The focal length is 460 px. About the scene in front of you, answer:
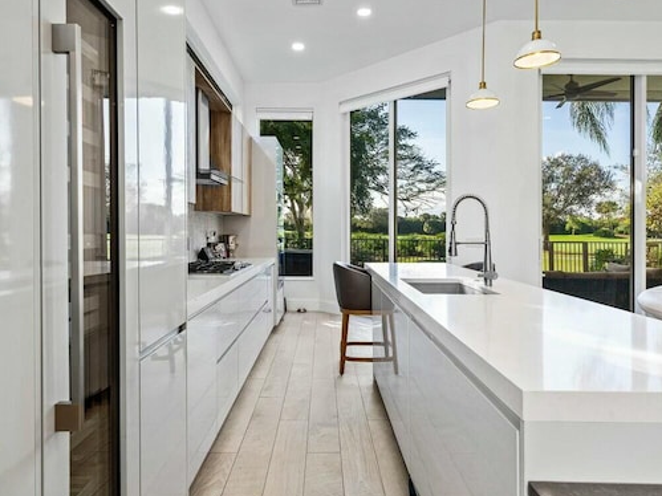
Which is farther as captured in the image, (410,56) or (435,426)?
(410,56)

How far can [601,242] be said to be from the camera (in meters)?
4.83

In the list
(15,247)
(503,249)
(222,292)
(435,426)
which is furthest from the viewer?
(503,249)

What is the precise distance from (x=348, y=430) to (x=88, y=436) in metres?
1.83

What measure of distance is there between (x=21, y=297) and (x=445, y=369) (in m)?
1.03

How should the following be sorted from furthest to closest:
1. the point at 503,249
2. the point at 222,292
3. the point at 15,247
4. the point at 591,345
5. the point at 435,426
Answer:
the point at 503,249
the point at 222,292
the point at 435,426
the point at 591,345
the point at 15,247

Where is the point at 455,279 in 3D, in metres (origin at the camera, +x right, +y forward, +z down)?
(0.70, 2.56, 0.17)

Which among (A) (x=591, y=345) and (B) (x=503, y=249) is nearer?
(A) (x=591, y=345)

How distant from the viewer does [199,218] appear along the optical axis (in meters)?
4.48

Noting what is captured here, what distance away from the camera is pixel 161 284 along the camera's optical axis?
1.57 metres

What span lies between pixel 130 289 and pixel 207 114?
10.0ft

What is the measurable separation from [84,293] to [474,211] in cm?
417

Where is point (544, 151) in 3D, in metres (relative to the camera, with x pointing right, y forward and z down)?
(2.24, 4.75, -1.01)

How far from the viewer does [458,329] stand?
1.23 metres

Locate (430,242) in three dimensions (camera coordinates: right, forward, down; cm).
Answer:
(122, 561, -8)

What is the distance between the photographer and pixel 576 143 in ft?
15.6

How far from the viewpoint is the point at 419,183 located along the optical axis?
5619 millimetres

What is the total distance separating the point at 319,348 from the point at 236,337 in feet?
5.46

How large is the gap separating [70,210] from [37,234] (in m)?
0.10

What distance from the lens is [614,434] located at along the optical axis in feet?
2.60

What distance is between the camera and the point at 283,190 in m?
6.25

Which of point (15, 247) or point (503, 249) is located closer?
point (15, 247)

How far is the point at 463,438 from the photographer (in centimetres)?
114
